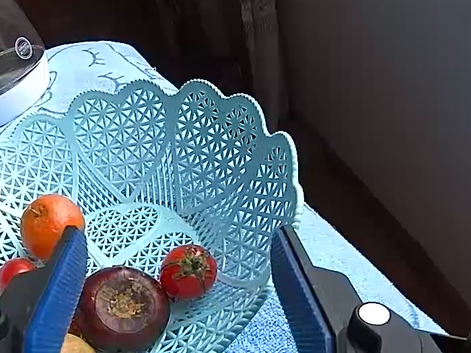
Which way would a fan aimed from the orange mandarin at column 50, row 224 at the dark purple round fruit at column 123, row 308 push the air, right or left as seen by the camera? Right
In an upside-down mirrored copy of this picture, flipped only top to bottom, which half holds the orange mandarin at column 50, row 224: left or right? Left
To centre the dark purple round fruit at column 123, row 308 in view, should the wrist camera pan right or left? Left
